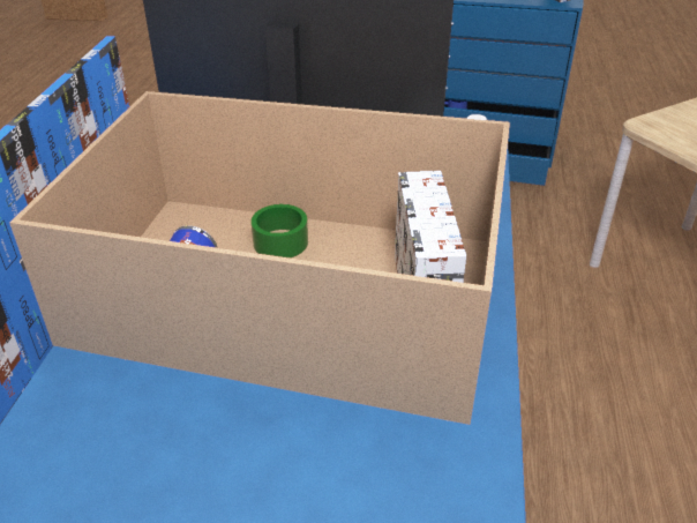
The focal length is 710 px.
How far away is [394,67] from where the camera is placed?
1248 millimetres

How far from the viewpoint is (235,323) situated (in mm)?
894

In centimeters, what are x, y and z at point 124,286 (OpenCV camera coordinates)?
(-29.1, 3.3, 90.1)

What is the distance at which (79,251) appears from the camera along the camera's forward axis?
0.879m

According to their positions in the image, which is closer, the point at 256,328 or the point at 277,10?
the point at 256,328

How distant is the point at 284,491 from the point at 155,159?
0.662 meters

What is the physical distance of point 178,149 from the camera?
4.045 ft

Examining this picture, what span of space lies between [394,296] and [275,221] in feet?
1.525

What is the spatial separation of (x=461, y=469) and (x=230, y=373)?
324mm

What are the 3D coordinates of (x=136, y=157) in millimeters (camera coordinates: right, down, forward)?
(-355, -175, 1167)

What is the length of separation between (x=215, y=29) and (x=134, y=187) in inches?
14.27

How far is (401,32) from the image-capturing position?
3.960 ft

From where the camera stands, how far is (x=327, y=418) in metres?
0.913

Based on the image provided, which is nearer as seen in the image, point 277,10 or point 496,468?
point 496,468

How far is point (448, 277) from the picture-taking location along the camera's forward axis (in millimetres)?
933

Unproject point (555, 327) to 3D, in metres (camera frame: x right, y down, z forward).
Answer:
(0.553, 0.176, 1.951)

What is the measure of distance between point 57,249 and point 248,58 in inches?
23.94

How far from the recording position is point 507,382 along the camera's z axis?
3.164 feet

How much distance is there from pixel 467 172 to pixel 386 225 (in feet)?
0.577

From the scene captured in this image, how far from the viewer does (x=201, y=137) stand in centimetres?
120.7
